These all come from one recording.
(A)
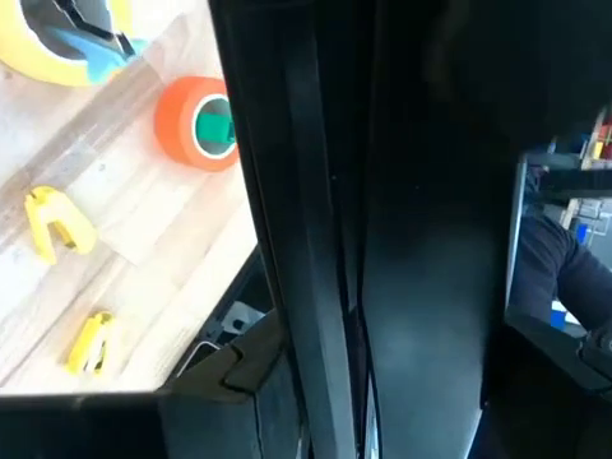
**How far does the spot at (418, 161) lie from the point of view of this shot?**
61 mm.

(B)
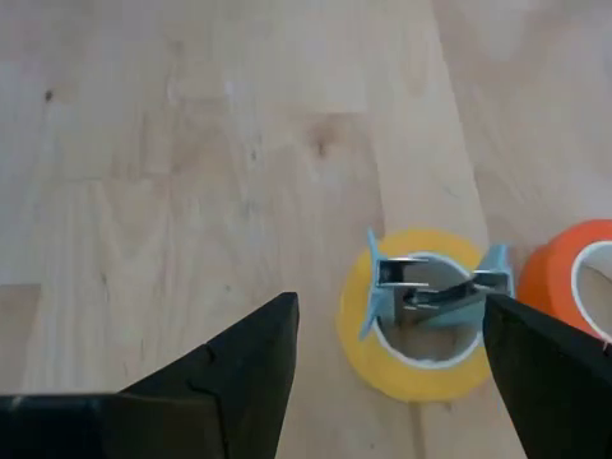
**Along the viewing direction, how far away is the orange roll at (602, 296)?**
166 mm.

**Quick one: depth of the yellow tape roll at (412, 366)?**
133 mm.

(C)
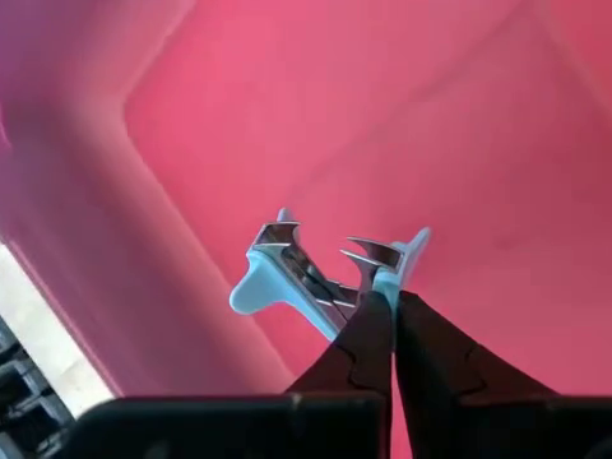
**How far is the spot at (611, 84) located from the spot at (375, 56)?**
70 mm.

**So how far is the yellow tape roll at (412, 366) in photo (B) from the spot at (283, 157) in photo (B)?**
110 mm.

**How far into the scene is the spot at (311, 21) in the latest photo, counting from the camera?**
140 mm.

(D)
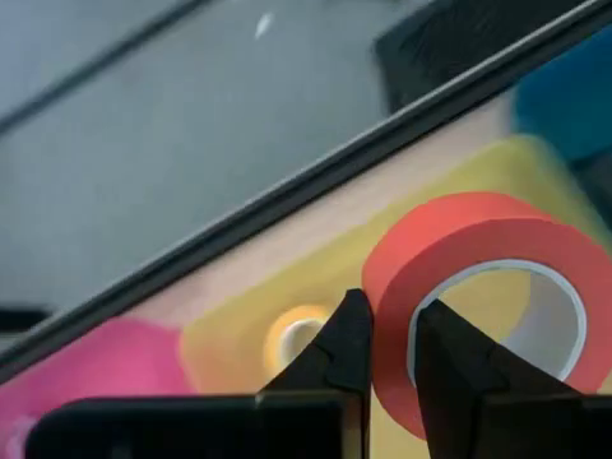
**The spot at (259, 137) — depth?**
1336 mm.

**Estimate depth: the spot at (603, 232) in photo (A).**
3030 mm.

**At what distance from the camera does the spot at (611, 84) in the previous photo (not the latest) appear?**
105 mm.

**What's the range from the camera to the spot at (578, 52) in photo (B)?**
223 mm.

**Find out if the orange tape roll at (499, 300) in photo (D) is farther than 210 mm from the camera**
Yes.

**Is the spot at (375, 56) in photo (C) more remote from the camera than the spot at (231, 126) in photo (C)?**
No.

